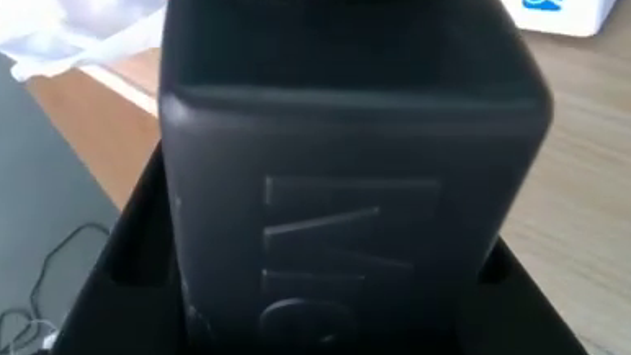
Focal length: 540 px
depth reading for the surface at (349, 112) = 0.051m
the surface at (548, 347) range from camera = 0.078m
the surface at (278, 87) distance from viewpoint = 0.050m
